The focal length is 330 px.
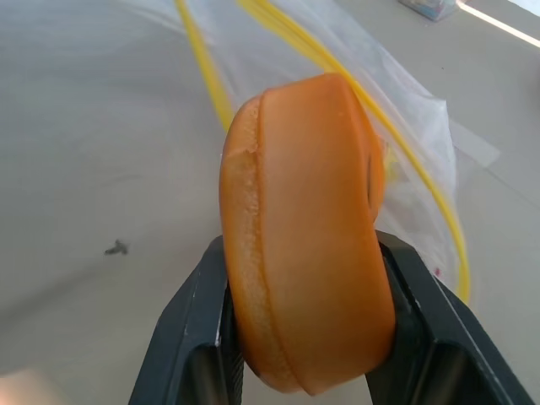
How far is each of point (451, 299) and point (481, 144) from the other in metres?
0.228

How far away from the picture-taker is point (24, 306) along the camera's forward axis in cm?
11.5

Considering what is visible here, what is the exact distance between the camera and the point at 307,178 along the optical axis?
62 mm

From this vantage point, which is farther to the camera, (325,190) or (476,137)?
(476,137)

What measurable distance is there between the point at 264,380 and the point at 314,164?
0.138 ft

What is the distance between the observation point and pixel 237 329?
63 millimetres

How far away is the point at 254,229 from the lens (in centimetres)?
6.1

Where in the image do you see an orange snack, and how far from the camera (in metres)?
[303,227], 0.059 metres

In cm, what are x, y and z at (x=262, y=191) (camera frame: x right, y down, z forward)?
(-0.1, -0.2, 6.2)

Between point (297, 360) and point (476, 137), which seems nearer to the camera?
point (297, 360)

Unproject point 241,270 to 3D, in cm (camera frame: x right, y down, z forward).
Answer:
(-0.4, 1.2, 6.1)

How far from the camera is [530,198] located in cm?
22.0

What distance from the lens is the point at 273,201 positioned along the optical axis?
0.061m

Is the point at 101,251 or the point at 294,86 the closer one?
the point at 294,86

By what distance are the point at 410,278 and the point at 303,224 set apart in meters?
0.026

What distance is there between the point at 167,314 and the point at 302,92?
0.173 feet

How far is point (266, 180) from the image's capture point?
62 mm

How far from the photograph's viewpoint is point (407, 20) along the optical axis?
360 mm
